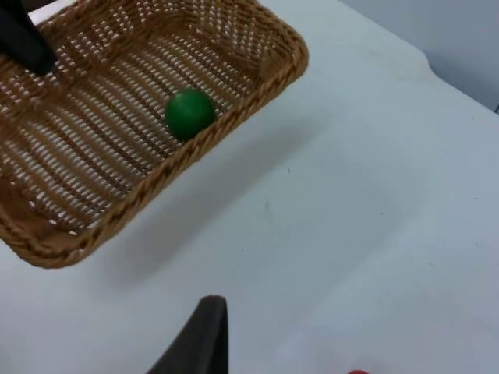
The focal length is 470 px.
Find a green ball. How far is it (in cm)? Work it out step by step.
Location: (189, 114)
Endpoints: (168, 127), (208, 98)
Apparent size = sqrt((208 - 168)^2 + (127 - 98)^2) = 49 px
Physical size ≈ 4.6 cm
Depth = focal length * physical size / apparent size = 470 * 4.6 / 49 = 44.1 cm
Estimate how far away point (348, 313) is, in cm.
48.4
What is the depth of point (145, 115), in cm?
46.4
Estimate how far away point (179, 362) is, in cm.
8.4
